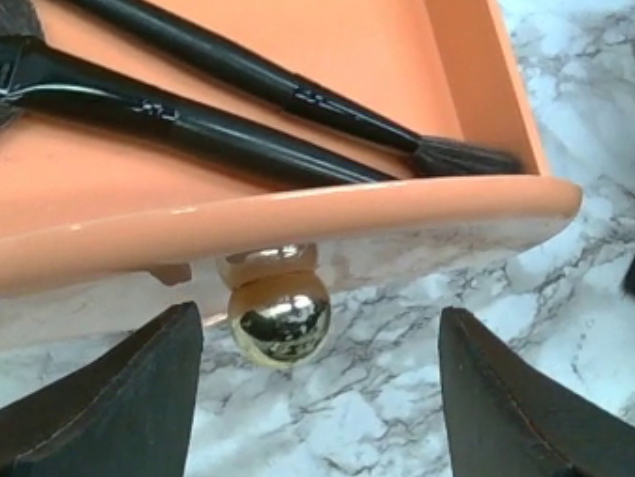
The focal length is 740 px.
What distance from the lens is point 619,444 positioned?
0.258 feet

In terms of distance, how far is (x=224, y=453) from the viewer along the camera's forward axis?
35.3 centimetres

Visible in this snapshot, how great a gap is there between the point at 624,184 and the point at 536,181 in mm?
422

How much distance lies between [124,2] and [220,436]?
0.743ft

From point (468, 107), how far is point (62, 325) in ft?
0.481

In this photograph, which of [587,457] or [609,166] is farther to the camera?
[609,166]

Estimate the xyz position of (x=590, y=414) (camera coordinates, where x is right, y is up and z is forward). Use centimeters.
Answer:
(3.4, -2.2, 9.0)

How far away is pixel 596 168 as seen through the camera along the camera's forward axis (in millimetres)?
528

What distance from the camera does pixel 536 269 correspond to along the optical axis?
1.548 ft

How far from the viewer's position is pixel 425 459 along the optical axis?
0.397 meters

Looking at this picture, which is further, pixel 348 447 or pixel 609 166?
pixel 609 166

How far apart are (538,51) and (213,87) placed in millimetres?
402

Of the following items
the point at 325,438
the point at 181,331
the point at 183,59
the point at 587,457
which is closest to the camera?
the point at 587,457

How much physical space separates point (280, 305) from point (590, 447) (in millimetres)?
76

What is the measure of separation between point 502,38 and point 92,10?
0.119 metres

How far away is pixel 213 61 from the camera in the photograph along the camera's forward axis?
0.195m

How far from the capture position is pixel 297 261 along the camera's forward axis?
5.60 inches

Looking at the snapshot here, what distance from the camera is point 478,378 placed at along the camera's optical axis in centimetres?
10.4

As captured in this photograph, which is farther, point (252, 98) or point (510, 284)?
point (510, 284)

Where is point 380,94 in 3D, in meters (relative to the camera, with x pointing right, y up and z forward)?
(0.020, 0.045, 0.230)

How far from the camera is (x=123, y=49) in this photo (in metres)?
0.193

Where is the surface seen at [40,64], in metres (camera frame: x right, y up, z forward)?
(-0.064, 0.040, 0.171)

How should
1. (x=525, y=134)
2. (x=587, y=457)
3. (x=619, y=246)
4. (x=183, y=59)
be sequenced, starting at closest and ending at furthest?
(x=587, y=457) < (x=183, y=59) < (x=525, y=134) < (x=619, y=246)
